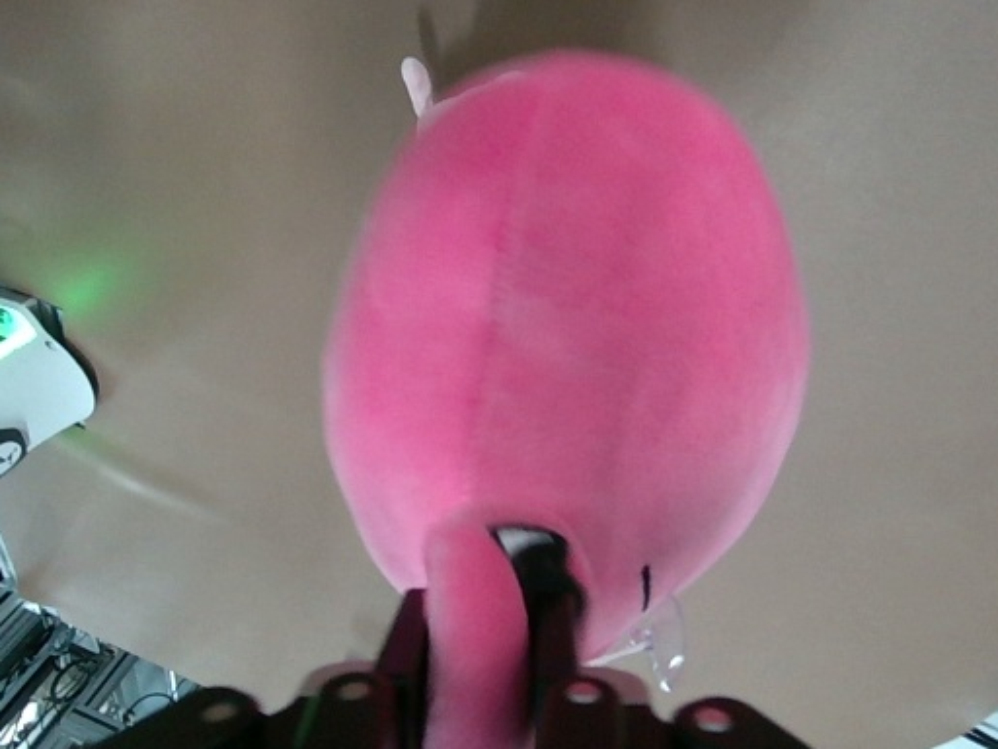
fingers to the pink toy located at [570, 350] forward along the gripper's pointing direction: 1.9 cm
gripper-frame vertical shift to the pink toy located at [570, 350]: up: 6.8 cm
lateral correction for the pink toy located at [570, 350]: right
